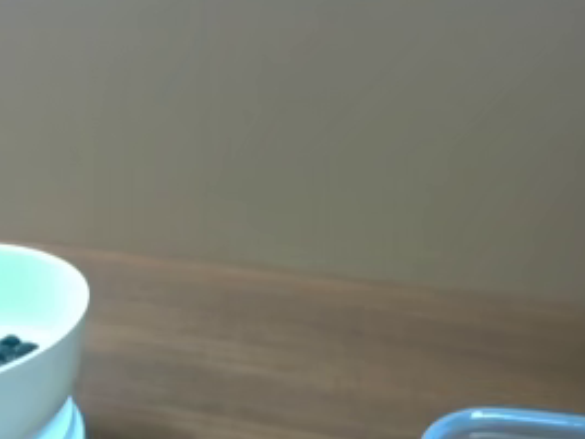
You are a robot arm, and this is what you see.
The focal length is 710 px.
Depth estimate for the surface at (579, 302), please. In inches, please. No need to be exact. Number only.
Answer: 24
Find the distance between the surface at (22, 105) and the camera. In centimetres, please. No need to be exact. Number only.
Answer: 65
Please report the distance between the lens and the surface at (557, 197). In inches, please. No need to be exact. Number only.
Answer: 23
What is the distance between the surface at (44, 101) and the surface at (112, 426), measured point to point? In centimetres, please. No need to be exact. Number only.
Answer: 34
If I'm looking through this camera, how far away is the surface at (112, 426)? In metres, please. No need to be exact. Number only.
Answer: 0.42
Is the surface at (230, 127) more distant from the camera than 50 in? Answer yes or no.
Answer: no
